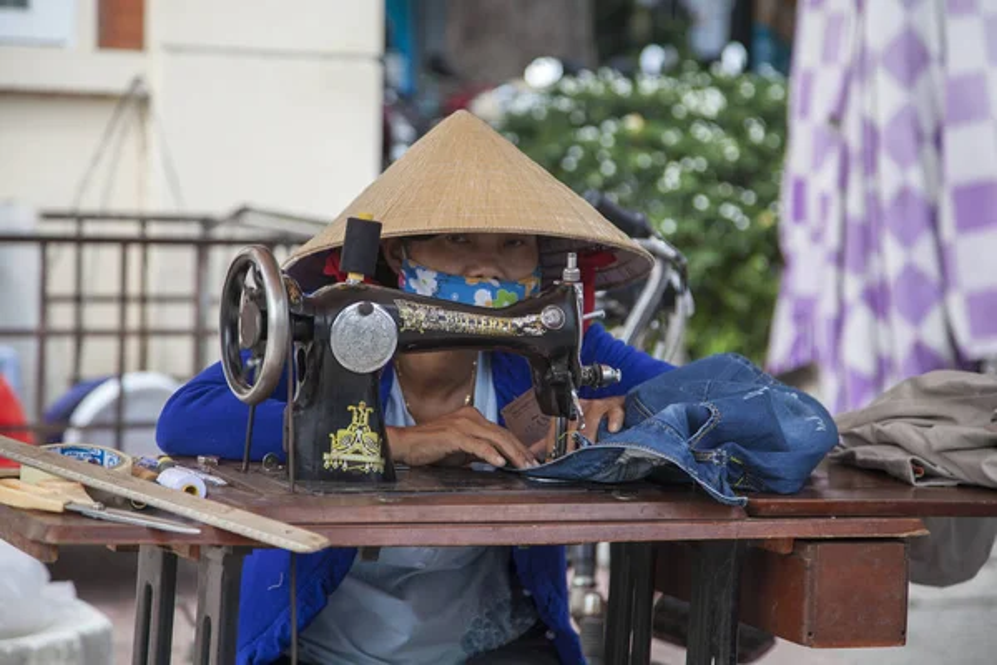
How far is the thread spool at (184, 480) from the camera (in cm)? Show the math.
Edges: (157, 475), (207, 490)
True size ≈ 7.0 cm
Size in pixels = √((207 - 157)² + (490 - 475)²) = 52 px
Focal length ≈ 3120 px
Depth = focal length · true size / size in pixels = 3120 · 7.0 / 52 = 420.0 cm
